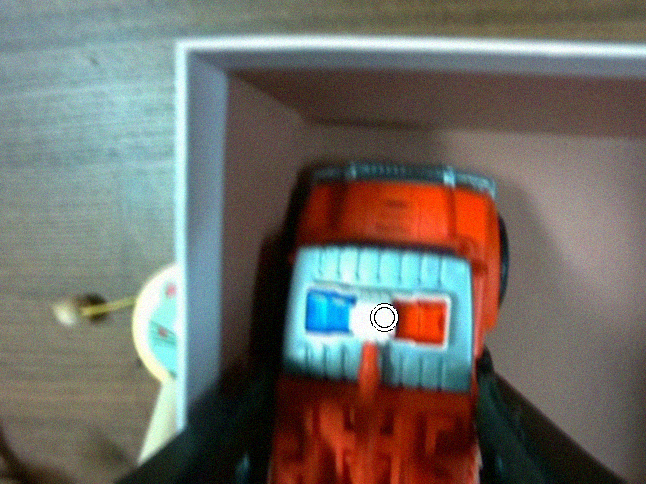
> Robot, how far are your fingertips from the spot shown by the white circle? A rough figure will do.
2 cm
